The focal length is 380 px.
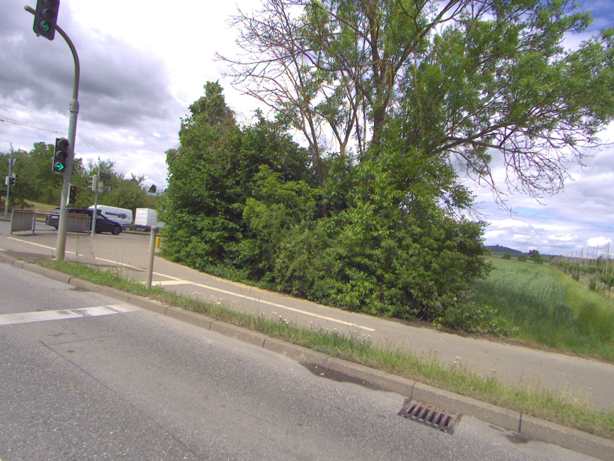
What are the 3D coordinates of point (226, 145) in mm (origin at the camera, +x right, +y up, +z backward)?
(-3074, 3110, -14517)

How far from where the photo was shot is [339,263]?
420 inches

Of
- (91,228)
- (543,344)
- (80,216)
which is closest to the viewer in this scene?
(543,344)

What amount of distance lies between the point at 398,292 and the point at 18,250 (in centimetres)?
1155

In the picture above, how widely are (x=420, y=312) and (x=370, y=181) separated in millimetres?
4530

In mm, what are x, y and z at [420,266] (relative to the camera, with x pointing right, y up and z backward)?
(2992, -908, -10063)

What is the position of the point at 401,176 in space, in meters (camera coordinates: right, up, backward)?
(2.80, 1.54, -11.33)

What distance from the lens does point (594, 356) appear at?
9091mm

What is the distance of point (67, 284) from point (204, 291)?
301cm

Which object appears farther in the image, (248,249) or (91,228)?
(91,228)

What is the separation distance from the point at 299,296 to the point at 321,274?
101 centimetres

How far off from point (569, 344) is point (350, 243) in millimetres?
5942

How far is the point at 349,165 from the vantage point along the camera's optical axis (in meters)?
14.3

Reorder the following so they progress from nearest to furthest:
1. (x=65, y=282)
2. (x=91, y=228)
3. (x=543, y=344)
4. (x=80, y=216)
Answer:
1. (x=65, y=282)
2. (x=543, y=344)
3. (x=80, y=216)
4. (x=91, y=228)

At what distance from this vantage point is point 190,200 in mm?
14367

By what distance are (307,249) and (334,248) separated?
32.7 inches

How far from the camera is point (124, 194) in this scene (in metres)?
46.1

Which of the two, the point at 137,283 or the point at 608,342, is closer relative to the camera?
the point at 137,283

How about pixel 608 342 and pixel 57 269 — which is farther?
pixel 608 342

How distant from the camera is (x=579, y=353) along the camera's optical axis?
9.14 meters

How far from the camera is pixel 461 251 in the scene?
35.9 ft

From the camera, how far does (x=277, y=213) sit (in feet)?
36.3

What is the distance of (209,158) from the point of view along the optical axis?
539 inches
